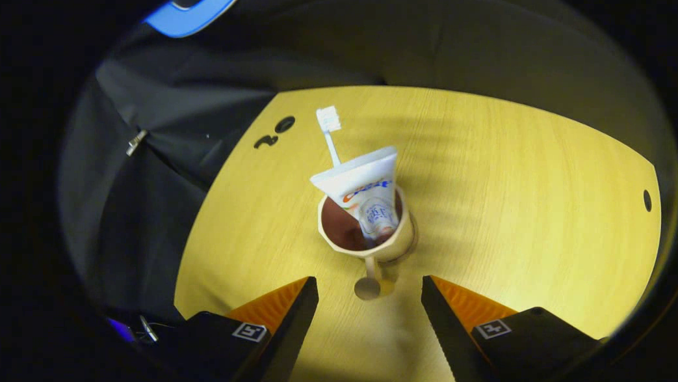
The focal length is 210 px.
**Work out whether the point at x=513, y=216 or the point at x=435, y=342 is the more distant one.**
the point at x=513, y=216

**Of the point at x=278, y=46 and the point at x=426, y=242, which one is farther from the camera?**
the point at x=278, y=46

**Compute the depth of the point at x=461, y=64 in camera coordinates. Report lengths in cm. A rough figure will do.**
22cm

**which one is more distant the point at x=286, y=138 or the point at x=485, y=54**
the point at x=286, y=138

